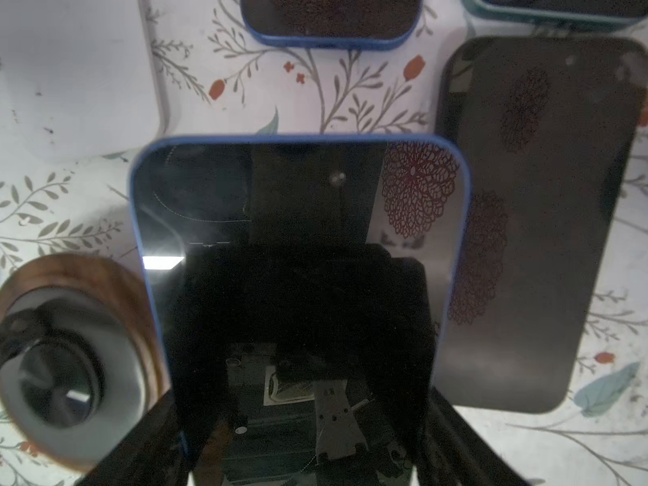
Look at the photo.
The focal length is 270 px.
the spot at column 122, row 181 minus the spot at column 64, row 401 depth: 2.5 centimeters
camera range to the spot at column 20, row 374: 9.5 centimeters
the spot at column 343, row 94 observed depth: 11.6 centimeters
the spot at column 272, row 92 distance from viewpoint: 11.6 centimeters
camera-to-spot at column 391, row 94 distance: 11.7 centimeters
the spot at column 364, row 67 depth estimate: 11.4 centimeters
